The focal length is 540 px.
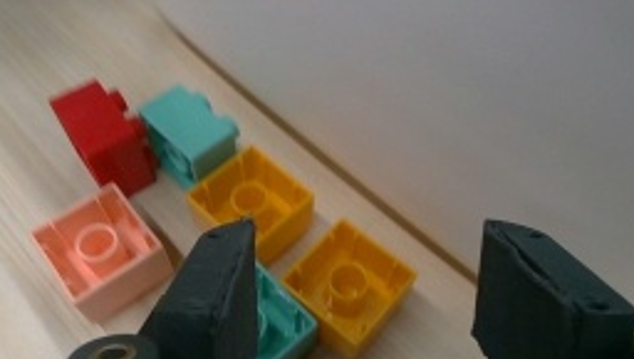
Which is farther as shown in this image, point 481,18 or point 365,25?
point 365,25

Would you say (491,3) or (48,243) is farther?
(48,243)

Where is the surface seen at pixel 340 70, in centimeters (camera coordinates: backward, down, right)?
(-16.8, -3.3, 0.7)

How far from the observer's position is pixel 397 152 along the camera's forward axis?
0.171 m

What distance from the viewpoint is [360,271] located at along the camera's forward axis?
17.0 centimetres

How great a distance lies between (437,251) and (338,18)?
9.2 cm

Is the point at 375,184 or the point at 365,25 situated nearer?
the point at 365,25

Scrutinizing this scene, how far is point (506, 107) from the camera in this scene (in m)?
0.128

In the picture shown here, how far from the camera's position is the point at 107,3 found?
272mm

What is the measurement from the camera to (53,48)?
25.4 cm

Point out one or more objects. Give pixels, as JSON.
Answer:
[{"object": "teal brick", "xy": [283, 328]}]

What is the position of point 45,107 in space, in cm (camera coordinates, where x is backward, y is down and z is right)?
(-23.3, -3.0, -11.5)

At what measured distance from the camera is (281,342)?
6.67 inches

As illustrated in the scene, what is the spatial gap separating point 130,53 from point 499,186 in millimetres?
183

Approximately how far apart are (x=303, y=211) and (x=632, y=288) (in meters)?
0.102

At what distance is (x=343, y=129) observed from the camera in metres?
0.187

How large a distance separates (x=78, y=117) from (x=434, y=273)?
0.137 meters

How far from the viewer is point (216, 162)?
19.1 centimetres
